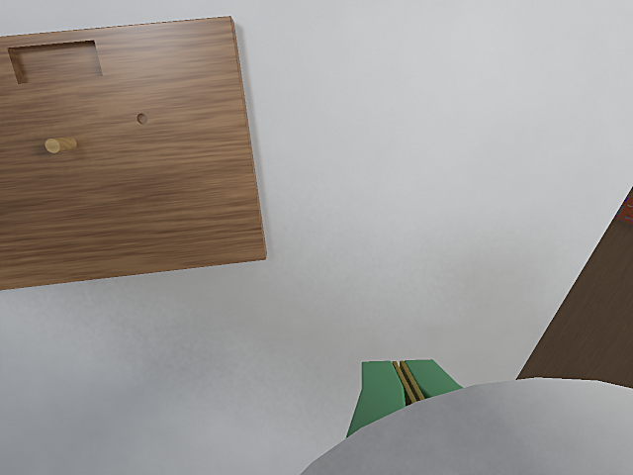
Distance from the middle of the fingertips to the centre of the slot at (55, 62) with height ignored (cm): 18.8
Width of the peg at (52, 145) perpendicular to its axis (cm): 0.7
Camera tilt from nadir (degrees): 18
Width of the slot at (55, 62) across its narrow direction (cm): 1.8
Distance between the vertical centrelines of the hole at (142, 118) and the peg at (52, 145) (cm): 4.3
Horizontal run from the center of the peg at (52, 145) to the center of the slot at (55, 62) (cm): 4.2
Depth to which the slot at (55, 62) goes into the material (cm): 0.7
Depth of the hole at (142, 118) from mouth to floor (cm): 0.3
